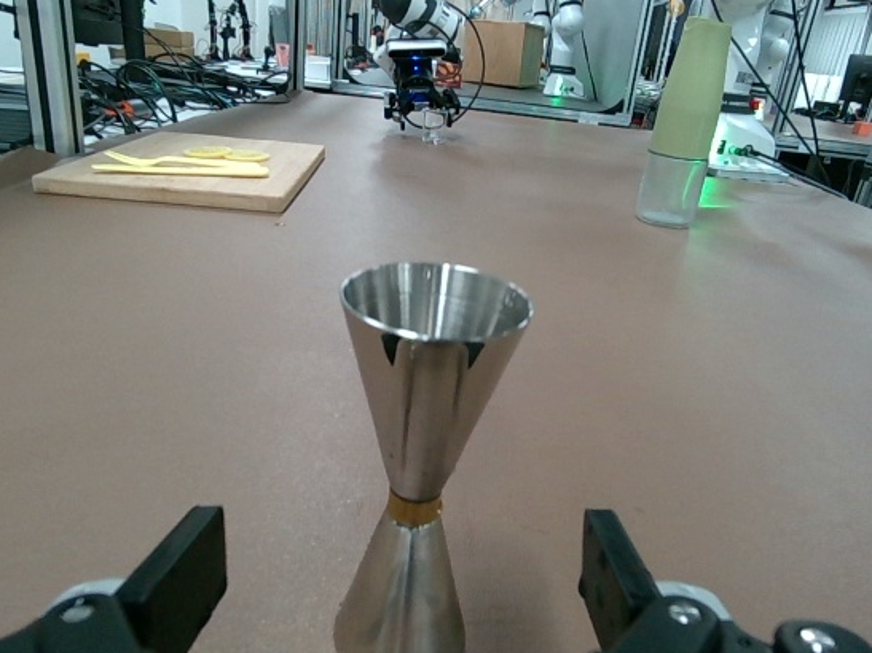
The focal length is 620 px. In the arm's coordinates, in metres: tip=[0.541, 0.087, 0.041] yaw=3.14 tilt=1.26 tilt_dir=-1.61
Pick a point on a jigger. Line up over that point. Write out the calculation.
Jigger: pixel (420, 457)
Where the gripper would land: (407, 520)
Gap right in the picture ≈ 0.002 m
Gap up in the picture ≈ -0.003 m
Picture right, in the arm's axes = (cos(yaw), sin(yaw)) = (cos(3.14), sin(3.14)) = (-1.000, 0.002)
Picture up, in the arm's axes = (-sin(yaw), cos(yaw)) = (-0.002, -1.000)
Move = gap right × picture right + gap up × picture up = 0.002 × (-1.000, 0.002) + (-0.003) × (-0.002, -1.000) = (-0.002, 0.003) m
Goal = tip + move = (0.541, 0.087) + (-0.002, 0.003) = (0.539, 0.090) m
Length of the move = √((-0.002)² + 0.003²) = 0.004 m
Already lined up (within 0.02 m)? 0.004 < 0.02, so yes
